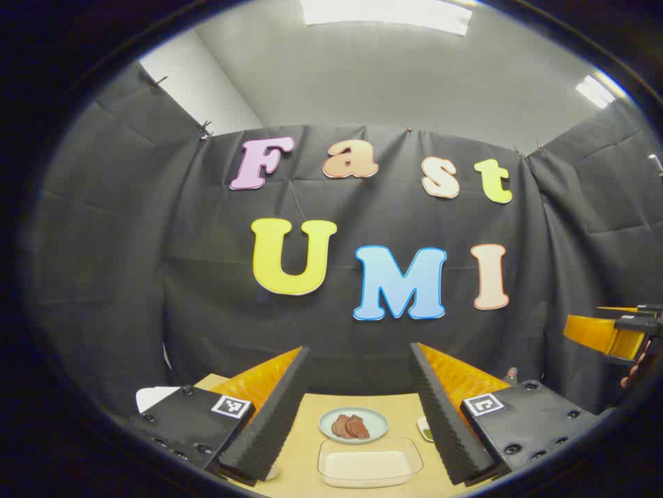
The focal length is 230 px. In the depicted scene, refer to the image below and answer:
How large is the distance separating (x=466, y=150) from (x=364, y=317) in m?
1.020

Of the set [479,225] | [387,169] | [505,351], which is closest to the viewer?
[505,351]

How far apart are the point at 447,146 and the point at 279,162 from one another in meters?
0.826

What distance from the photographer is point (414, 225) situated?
0.824m

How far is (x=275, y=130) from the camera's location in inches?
40.75

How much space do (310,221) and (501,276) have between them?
0.837 meters

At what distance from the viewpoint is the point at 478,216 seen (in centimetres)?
78.1

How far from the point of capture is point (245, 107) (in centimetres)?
188.2

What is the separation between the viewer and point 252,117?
81.24 inches

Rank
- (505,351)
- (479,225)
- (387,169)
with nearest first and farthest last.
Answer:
1. (505,351)
2. (479,225)
3. (387,169)

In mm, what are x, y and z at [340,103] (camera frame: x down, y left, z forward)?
(-1796, -32, 1911)

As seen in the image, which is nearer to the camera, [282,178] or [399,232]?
[399,232]

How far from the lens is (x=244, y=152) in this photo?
998 millimetres

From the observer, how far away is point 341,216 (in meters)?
0.876

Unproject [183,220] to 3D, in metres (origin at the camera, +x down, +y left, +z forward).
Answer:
(-0.157, 0.740, 0.907)

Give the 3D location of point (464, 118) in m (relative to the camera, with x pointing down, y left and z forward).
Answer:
(-1.605, -1.347, 1.630)

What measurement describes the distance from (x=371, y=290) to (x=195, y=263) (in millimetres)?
775

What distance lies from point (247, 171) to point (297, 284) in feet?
2.162

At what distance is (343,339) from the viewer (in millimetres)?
785

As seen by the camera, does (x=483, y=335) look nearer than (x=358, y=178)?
Yes

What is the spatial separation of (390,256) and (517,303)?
565mm

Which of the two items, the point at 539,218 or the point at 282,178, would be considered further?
the point at 282,178

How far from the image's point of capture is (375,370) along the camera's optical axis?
29.62 inches
